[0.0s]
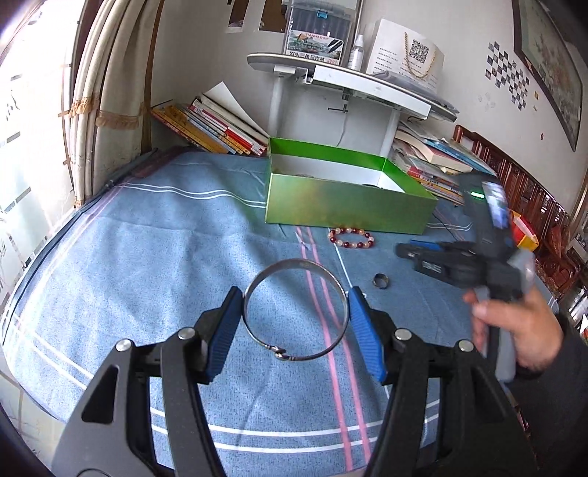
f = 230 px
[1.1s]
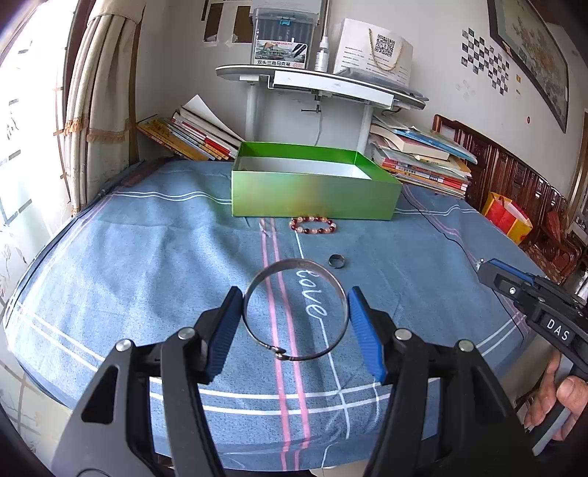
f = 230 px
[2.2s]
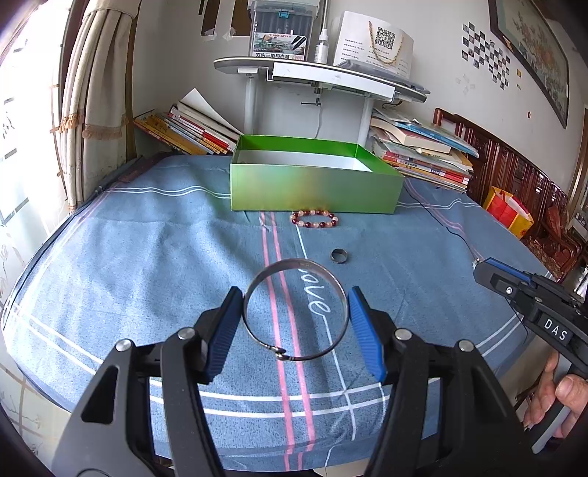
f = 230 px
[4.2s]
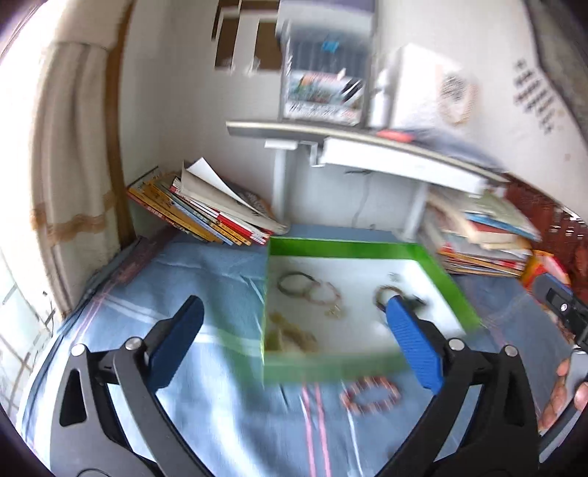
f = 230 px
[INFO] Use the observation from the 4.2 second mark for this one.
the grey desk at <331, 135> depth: 8.8 inches.
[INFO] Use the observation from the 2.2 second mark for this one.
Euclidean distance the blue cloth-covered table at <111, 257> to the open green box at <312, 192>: 11.5 inches.
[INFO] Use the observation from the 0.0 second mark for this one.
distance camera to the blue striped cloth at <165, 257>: 8.7 inches.
